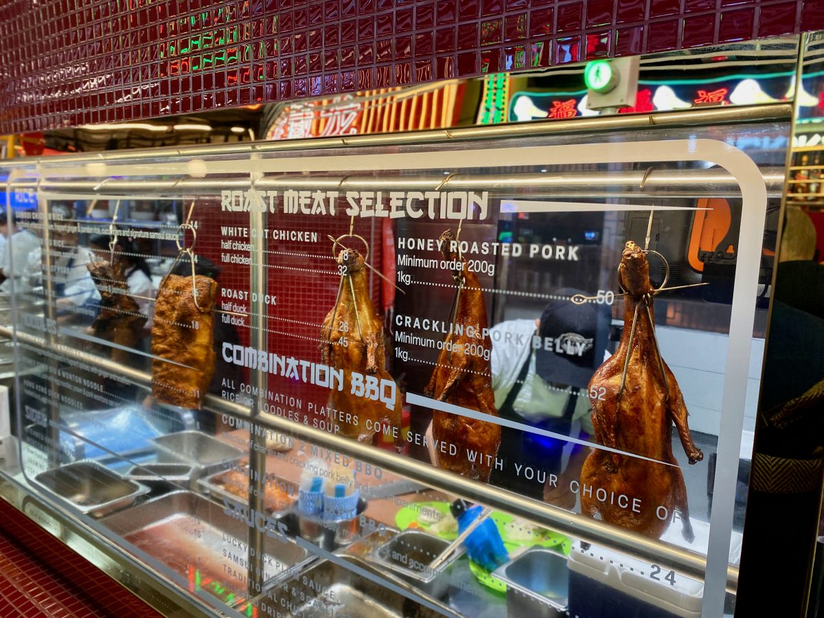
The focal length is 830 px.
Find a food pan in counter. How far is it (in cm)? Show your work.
Location: (202, 540)
Edges: (103, 519), (307, 564)
Apparent size = √((307 − 103)² + (564 − 519)²) = 209 px
Real size ≈ 44.2 cm
Depth = focal length × real size / apparent size = 830 × 44.2 / 209 = 175.5 cm
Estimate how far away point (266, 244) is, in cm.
155.0
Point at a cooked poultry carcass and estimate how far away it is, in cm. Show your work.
Location: (638, 421)
Edges: (630, 240), (640, 532)
Apparent size = √((640 − 630)² + (532 − 240)²) = 292 px
Real size ≈ 42.0 cm
Depth = focal length × real size / apparent size = 830 × 42.0 / 292 = 119.4 cm
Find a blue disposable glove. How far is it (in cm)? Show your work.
Location: (481, 537)
Edges: (457, 500), (498, 566)
Apparent size = √((498 − 457)² + (566 − 500)²) = 78 px
Real size ≈ 14.9 cm
Depth = focal length × real size / apparent size = 830 × 14.9 / 78 = 158.6 cm
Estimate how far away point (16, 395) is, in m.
2.284
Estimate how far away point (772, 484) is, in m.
1.006
